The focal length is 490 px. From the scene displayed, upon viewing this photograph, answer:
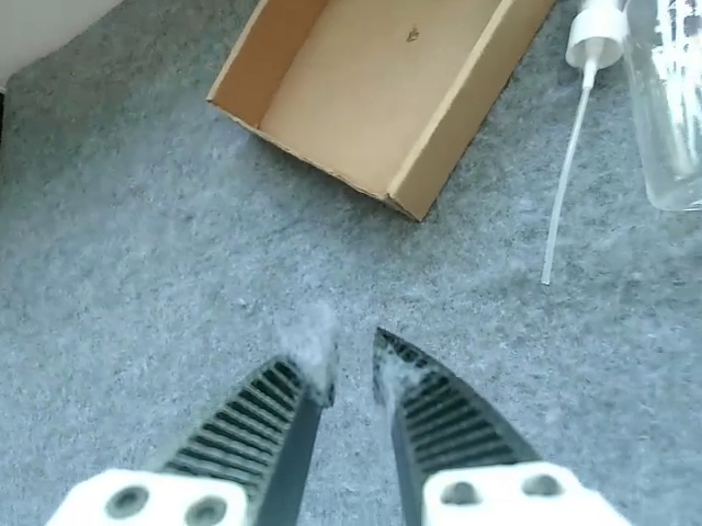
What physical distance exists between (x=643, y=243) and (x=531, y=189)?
0.163 feet

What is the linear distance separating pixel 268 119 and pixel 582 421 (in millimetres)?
234

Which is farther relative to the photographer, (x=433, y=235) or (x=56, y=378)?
(x=56, y=378)

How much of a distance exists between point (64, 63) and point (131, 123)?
12.3 centimetres

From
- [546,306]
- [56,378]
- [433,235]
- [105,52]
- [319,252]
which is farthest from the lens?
[105,52]

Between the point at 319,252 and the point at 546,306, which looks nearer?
the point at 546,306

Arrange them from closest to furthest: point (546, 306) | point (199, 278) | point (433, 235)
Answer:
point (546, 306) < point (433, 235) < point (199, 278)

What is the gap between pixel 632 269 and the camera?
197mm

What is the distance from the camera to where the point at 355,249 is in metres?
0.258

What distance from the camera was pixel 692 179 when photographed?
0.628 feet

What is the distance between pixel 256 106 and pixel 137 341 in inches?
6.67

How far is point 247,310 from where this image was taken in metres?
0.286

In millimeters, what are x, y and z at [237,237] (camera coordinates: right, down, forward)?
(-68, -15, 299)

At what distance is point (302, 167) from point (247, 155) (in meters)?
0.044

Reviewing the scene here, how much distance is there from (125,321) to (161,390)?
2.28 inches

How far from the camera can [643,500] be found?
183mm

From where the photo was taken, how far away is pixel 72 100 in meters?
0.409

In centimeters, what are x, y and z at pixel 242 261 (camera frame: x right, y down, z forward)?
(-6.4, 0.0, 29.3)

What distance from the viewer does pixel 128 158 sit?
36.1 cm

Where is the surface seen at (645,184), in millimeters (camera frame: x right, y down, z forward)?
(118, -31, 199)

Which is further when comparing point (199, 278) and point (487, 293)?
point (199, 278)

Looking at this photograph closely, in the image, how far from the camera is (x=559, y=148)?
0.217m

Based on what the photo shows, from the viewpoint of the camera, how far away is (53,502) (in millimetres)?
340
